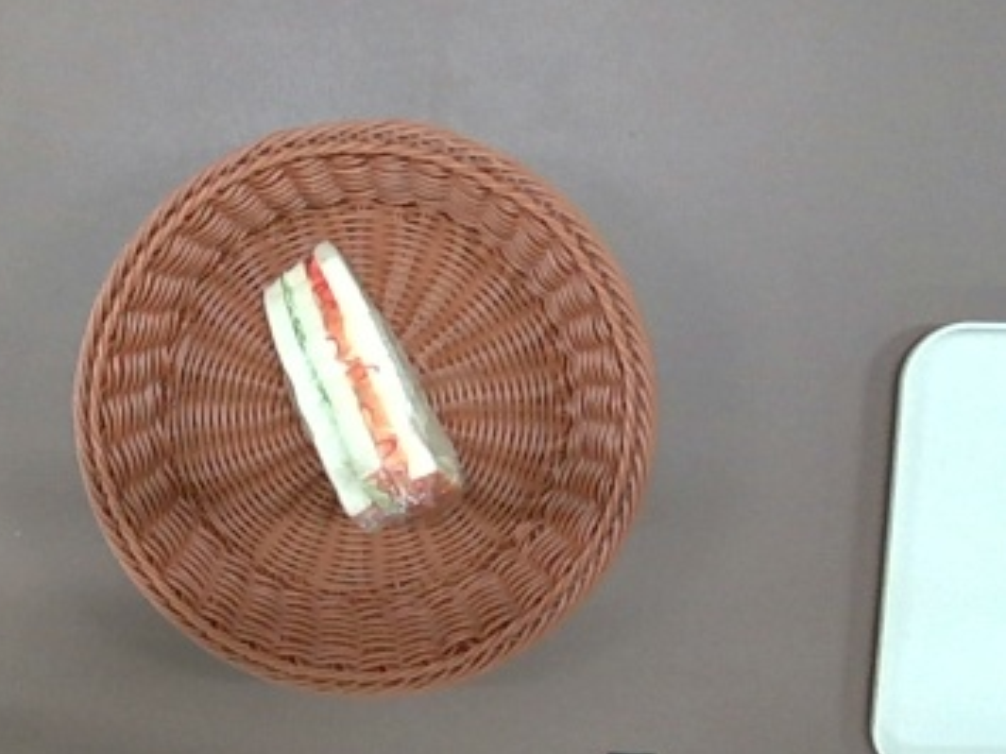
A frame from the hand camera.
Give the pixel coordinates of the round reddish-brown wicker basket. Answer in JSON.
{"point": [165, 432]}
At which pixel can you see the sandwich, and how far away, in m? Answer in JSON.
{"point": [364, 389], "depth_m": 0.509}
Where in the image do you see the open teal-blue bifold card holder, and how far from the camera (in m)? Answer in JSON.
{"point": null, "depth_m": null}
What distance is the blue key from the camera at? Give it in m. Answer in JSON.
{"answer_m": null}
